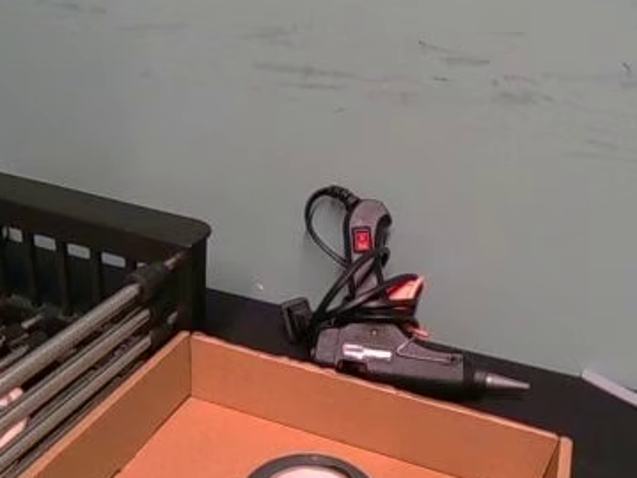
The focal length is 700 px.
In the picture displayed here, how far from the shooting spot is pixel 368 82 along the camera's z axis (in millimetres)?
402

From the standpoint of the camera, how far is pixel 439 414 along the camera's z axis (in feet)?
1.067

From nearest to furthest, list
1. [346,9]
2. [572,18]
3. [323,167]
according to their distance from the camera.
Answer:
[572,18] → [346,9] → [323,167]

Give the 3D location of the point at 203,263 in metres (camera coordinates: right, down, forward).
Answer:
(-0.060, 0.013, 0.372)

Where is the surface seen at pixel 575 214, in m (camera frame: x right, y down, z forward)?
(0.143, -0.014, 0.383)

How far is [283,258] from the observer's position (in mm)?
466

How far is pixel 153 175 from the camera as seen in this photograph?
19.01 inches

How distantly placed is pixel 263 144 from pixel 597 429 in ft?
0.849

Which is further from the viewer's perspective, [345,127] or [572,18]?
[345,127]

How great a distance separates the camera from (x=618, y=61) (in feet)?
1.144

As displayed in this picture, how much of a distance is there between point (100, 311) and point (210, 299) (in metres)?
0.178

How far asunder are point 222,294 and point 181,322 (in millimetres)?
125

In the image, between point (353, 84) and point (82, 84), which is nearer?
point (353, 84)

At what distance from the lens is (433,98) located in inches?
15.38

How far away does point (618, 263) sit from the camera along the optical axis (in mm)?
384

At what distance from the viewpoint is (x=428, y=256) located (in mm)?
425

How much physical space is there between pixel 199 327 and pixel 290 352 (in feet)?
0.221

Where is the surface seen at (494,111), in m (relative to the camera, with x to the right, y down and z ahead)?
(0.096, -0.069, 0.380)

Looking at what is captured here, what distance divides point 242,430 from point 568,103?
0.241m

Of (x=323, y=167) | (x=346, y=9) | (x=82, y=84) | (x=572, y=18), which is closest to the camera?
(x=572, y=18)

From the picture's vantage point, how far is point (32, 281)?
1.344ft

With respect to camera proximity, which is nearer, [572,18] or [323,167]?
[572,18]

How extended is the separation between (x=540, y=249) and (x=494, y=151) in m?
0.063
